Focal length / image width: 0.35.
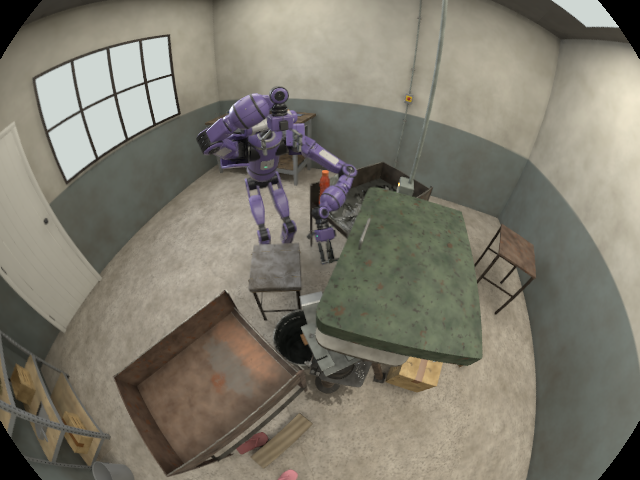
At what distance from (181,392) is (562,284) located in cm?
297.2

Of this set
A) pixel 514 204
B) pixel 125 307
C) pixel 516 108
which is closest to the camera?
pixel 125 307

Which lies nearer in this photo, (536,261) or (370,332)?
(370,332)

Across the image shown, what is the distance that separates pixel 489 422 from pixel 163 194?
442.9 centimetres

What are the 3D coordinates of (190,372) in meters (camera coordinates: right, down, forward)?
(-0.600, 0.614, 0.775)

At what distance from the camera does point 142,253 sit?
2.016 m

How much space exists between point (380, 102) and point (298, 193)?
1.621 metres

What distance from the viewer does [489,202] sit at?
2647 millimetres

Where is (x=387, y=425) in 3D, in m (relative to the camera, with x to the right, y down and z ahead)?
(0.450, 1.238, 1.064)

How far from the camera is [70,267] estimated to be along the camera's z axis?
4.112 ft

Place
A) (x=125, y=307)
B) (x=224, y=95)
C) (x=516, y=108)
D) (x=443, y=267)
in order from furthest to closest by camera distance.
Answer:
(x=224, y=95)
(x=516, y=108)
(x=125, y=307)
(x=443, y=267)

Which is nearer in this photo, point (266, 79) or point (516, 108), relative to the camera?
point (516, 108)

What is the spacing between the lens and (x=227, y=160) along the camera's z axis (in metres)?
1.176

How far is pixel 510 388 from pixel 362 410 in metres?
1.361

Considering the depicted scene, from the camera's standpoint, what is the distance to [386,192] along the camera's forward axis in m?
0.932

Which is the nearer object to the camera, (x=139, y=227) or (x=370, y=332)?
(x=370, y=332)

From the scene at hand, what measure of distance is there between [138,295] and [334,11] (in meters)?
3.860

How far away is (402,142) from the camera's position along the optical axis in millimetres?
2630

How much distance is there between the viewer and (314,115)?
8.866ft

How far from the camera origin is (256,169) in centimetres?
134.5

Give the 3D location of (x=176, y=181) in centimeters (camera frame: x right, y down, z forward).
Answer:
(-214.0, -87.2, 274.3)

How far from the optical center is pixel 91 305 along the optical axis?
4.704ft

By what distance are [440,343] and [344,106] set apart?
2.912 m
